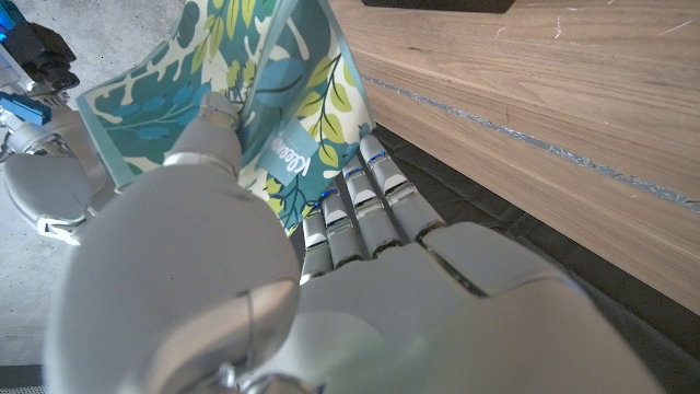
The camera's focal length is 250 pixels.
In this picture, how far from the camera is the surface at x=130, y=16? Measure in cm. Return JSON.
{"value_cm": 65.6}
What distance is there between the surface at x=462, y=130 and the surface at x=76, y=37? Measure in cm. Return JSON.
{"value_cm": 95.9}
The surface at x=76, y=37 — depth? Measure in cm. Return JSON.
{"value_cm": 62.2}
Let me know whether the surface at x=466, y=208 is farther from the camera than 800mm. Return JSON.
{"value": false}
